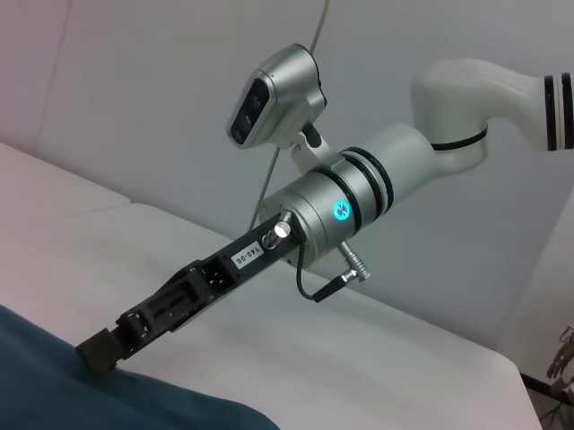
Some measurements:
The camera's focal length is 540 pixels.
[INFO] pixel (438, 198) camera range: 77.6 centimeters
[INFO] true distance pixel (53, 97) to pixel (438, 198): 62.0 centimeters
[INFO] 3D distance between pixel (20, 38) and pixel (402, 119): 61.6 centimeters
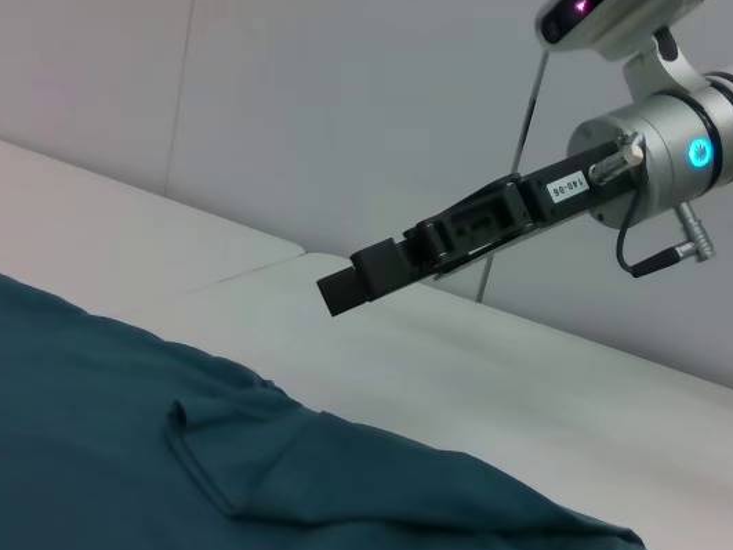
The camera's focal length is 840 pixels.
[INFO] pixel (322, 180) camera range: 89.3 centimeters
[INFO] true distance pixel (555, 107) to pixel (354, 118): 20.5 centimeters
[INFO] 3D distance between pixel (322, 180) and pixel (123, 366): 41.2 centimeters
